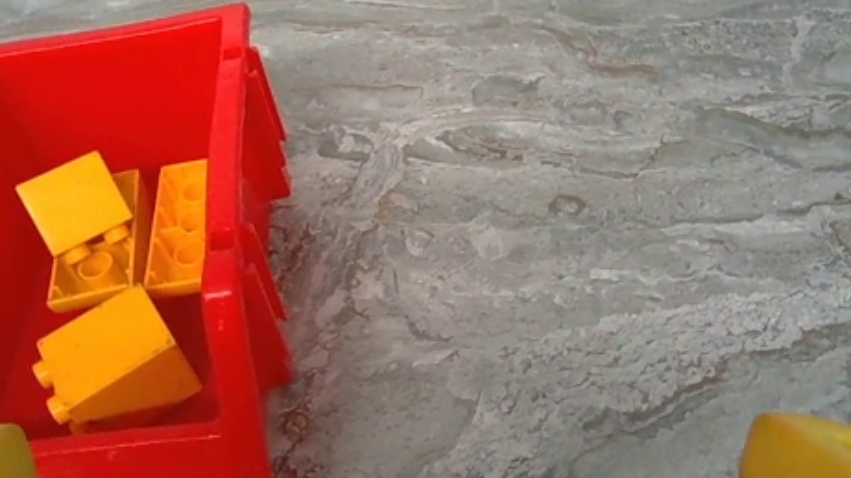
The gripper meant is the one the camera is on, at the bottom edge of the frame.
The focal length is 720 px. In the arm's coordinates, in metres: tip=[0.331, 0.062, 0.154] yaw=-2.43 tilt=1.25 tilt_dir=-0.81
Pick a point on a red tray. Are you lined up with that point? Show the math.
Red tray: at (248, 294)
Spot straight below the gripper: below the image
Gap right in the image ≈ -0.049 m
Gap up in the image ≈ 0.084 m
Image right, in the arm's axes = (cos(yaw), sin(yaw)) = (cos(-2.43), sin(-2.43)) = (-0.757, -0.653)
Image up, in the arm's axes = (-sin(yaw), cos(yaw)) = (0.653, -0.757)
Move = gap right * image right + gap up * image up = -0.049 * (-0.757, -0.653) + 0.084 * (0.653, -0.757) = (0.092, -0.032) m
New position = tip + move = (0.331, 0.062) + (0.092, -0.032) = (0.423, 0.030) m
Length of the move = sqrt(0.092^2 + (-0.032)^2) = 0.097 m
Lined up (within 0.02 m)? 0.097 >= 0.02, so no
